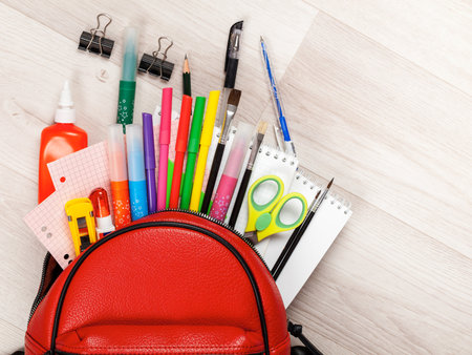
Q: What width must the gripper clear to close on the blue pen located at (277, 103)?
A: Around 0.3 inches.
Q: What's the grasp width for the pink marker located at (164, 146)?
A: Around 0.3 inches.
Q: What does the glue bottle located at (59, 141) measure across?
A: Around 1.9 inches.
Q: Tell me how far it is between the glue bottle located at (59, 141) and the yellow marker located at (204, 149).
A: Around 5.8 inches.
